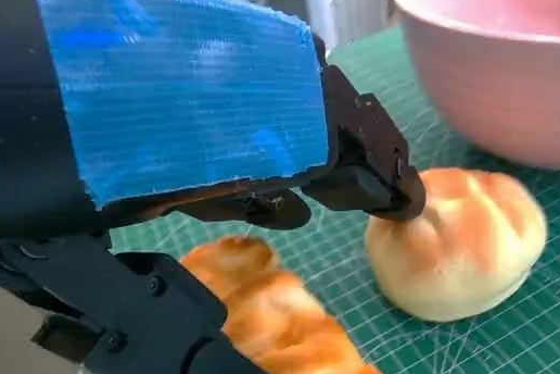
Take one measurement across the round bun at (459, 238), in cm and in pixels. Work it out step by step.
Real size ≈ 7.9 cm
Opposite edges: (391, 301), (520, 184)
Size in pixels = √((520 − 391)² + (301 − 184)²) = 174 px
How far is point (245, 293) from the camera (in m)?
0.152
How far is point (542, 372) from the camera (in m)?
0.170
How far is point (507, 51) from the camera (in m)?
0.174
